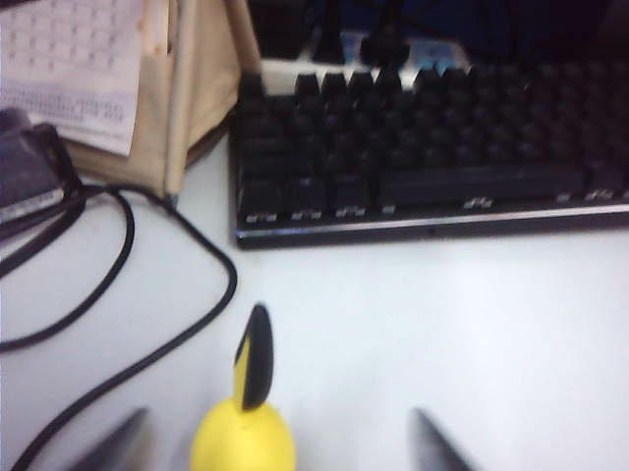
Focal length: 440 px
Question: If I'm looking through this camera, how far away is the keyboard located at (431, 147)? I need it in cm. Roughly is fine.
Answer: 25 cm

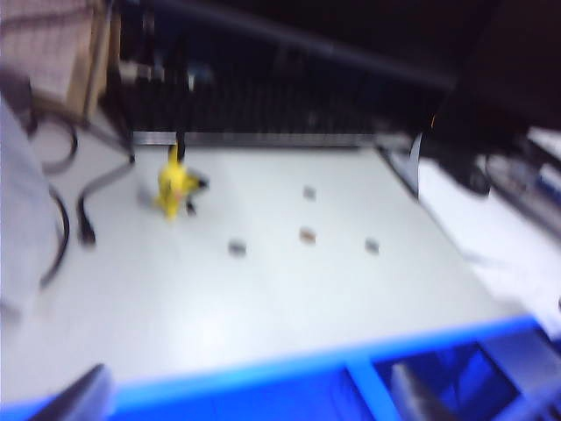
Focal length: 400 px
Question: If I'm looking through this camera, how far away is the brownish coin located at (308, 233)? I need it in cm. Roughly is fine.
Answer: 46 cm

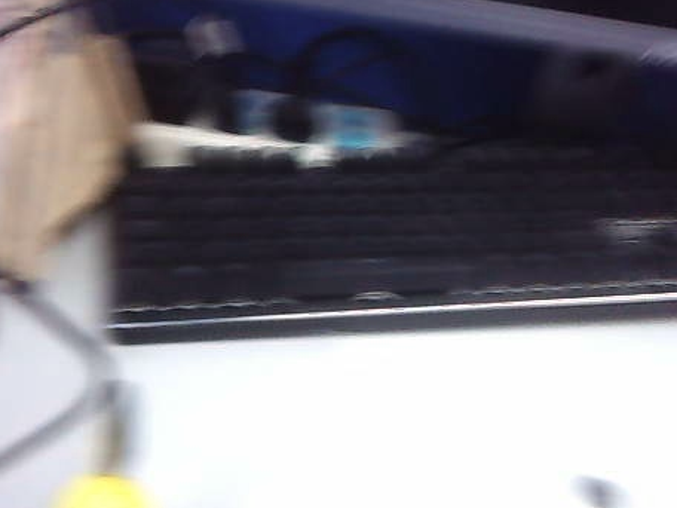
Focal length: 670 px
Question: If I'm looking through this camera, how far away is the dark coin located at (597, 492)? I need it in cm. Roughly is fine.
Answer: 29 cm

